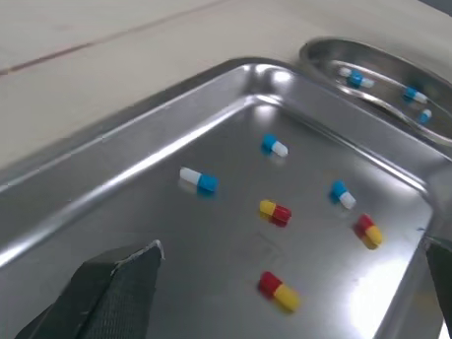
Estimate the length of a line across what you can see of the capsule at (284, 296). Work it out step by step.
Physical size ≈ 2.2 cm
Edge pixels: (261, 279), (298, 307)
Size in the image = √((298 - 261)² + (307 - 279)²) = 46 px
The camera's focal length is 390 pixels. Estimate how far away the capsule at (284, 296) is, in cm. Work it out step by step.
Depth = focal length × physical size / size in the image = 390 × 2.2 / 46 = 18.7 cm
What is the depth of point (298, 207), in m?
0.23
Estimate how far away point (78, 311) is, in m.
0.06
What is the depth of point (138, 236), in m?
0.19
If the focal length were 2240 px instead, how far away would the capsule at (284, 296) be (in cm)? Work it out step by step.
Depth = focal length × physical size / size in the image = 2240 × 2.2 / 46 = 107.1 cm
